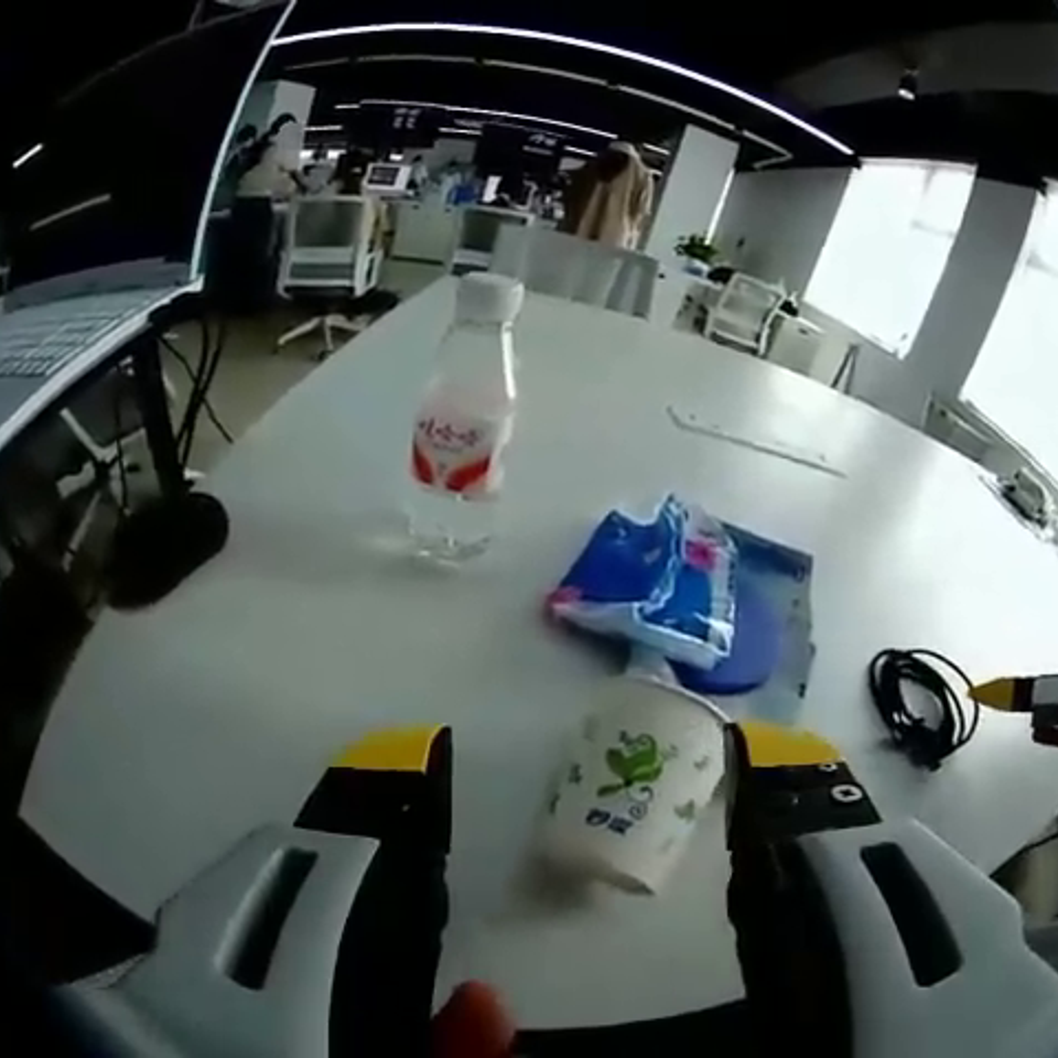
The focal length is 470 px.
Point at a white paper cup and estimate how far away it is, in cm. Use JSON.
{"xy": [646, 761], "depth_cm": 15.9}
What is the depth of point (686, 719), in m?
0.173
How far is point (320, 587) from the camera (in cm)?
24.1
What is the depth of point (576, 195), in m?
2.306
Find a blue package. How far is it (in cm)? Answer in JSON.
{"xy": [651, 585], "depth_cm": 27.1}
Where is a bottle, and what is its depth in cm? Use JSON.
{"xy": [470, 395], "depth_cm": 21.4}
